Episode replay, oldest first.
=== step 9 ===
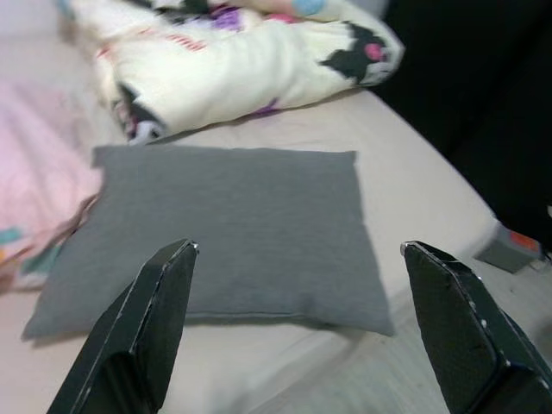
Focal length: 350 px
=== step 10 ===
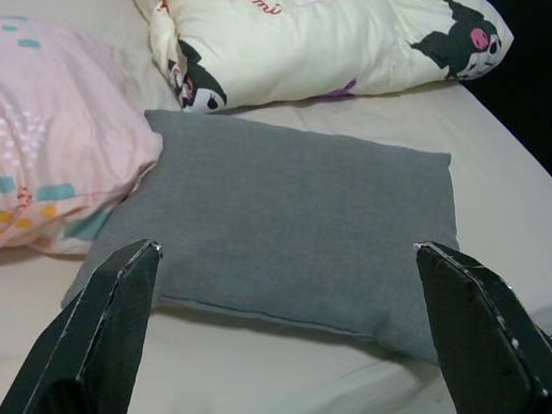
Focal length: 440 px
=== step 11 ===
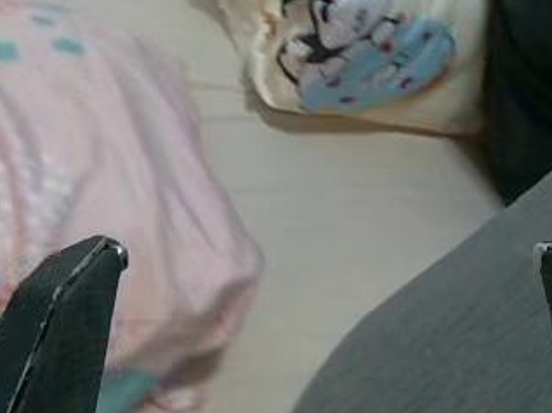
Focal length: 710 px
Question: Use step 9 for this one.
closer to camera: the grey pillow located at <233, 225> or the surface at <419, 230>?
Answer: The grey pillow located at <233, 225>

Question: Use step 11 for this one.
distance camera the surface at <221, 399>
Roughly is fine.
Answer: 45 centimetres

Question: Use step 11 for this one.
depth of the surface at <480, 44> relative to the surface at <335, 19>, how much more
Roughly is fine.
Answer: 12 centimetres

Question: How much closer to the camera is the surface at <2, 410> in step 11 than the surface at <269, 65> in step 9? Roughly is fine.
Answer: 60 centimetres

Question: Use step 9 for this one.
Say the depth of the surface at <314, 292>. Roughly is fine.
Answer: 41 centimetres

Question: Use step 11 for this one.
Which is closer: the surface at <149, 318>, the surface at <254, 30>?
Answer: The surface at <149, 318>

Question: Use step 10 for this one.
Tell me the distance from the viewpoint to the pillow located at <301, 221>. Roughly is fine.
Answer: 43 centimetres

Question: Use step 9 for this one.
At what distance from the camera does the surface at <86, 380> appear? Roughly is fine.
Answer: 6 centimetres

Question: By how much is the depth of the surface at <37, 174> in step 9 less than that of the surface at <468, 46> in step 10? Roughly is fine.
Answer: 42 centimetres

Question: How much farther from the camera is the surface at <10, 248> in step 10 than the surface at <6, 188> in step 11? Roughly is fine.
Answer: 9 centimetres

